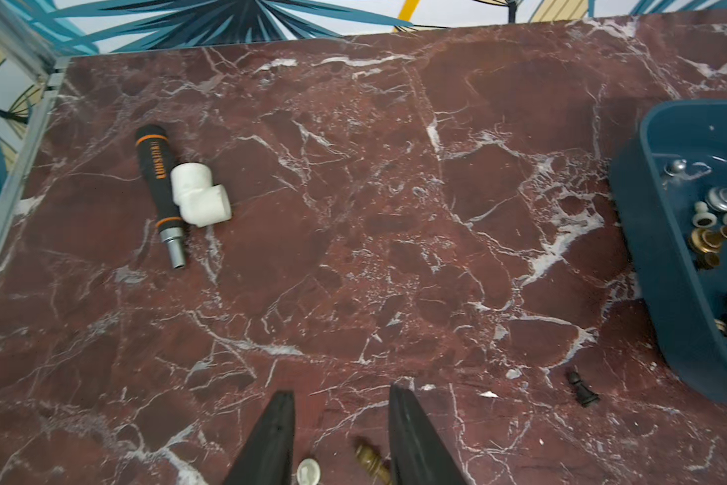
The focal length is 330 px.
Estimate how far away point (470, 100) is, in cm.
39.8
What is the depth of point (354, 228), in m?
0.340
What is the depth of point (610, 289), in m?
0.308
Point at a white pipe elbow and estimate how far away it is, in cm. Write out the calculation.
Location: (201, 196)
Opposite edges: (190, 162), (208, 225)
Apparent span = √((208 - 190)² + (225 - 162)²) = 66 px
True span ≈ 6.3 cm
Depth = focal length · true span / apparent span = 330 · 6.3 / 66 = 31.5 cm
